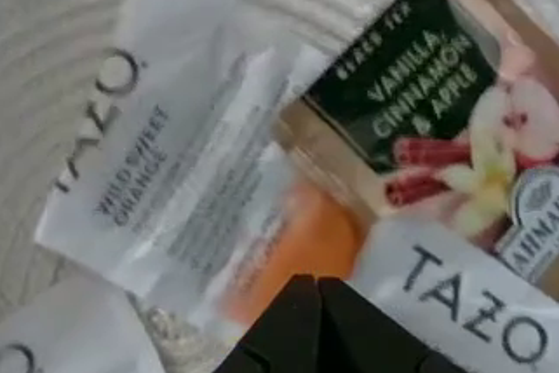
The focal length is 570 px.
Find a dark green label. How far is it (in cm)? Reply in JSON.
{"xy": [399, 89], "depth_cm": 12.5}
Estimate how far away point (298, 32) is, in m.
0.134
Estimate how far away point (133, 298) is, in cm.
12.8
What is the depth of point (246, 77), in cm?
13.2
